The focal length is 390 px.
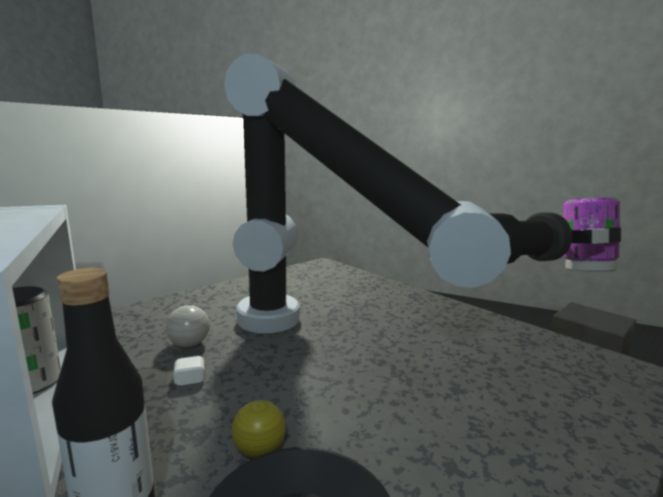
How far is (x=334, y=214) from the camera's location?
289.6 cm

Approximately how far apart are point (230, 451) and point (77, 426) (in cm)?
19.1

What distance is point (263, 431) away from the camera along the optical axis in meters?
0.397

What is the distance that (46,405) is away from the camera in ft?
1.533

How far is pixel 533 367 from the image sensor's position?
1.995 ft

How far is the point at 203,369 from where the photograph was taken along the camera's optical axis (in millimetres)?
543

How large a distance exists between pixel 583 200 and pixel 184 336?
63.2 centimetres

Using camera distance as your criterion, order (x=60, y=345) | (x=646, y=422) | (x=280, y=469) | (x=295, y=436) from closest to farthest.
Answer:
(x=280, y=469) → (x=295, y=436) → (x=646, y=422) → (x=60, y=345)

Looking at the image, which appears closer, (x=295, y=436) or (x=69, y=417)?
(x=69, y=417)

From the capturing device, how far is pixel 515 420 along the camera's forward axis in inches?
19.23

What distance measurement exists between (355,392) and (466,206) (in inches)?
11.20

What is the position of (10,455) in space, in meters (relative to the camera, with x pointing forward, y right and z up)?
(0.322, -0.262, -0.169)

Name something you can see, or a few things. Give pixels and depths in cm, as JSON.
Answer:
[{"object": "plug", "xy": [189, 371], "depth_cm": 53.5}, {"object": "bottle", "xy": [99, 398], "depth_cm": 28.0}, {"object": "ball", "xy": [258, 428], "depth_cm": 39.7}]

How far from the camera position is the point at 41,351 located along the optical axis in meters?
0.482

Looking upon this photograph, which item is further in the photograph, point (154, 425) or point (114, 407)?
point (154, 425)

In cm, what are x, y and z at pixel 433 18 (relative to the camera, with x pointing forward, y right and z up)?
(236.1, 61.2, 137.5)

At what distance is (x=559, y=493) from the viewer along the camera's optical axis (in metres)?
0.387

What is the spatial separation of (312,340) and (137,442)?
1.265 feet
